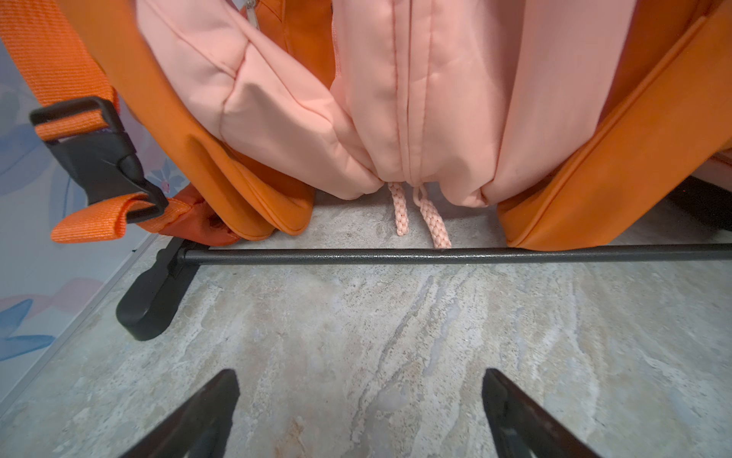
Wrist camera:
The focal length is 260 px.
Left of the end effector or right of it, where's the salmon-pink woven strap at pixel (62, 73)?
left
Please estimate how far the salmon-pink woven strap at pixel (62, 73) lies ahead of the gripper tips along its pointing axis. [centimeters]
9.7 cm
